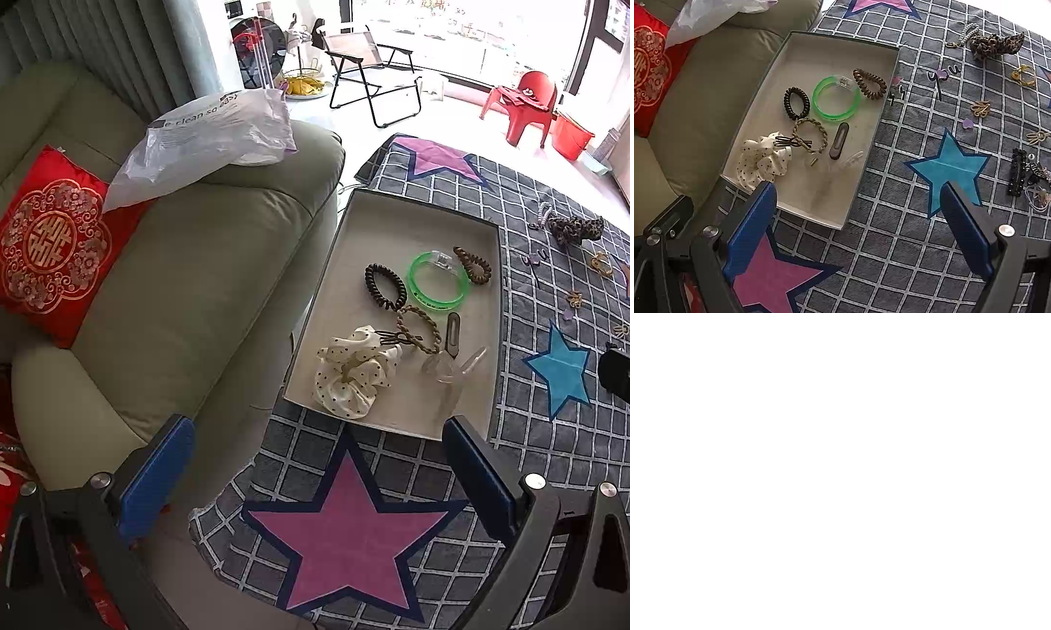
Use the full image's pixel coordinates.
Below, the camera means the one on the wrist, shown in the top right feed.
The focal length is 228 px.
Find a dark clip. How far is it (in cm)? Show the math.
Location: (839, 144)
Opposite edges: (833, 159), (844, 122)
Size in the image = sqrt((844 - 833)^2 + (159 - 122)^2) = 39 px
Real size ≈ 6.0 cm
Distance = focal length * real size / size in the image = 228 * 6.0 / 39 = 35.1 cm
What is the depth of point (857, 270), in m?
0.271
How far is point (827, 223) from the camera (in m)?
0.278
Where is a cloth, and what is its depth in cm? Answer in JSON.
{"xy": [900, 240], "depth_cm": 28.2}
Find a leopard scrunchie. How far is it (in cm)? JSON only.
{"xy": [996, 45], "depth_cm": 34.1}
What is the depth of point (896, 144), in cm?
33.6
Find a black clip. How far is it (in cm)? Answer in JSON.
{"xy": [1018, 172], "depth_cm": 29.2}
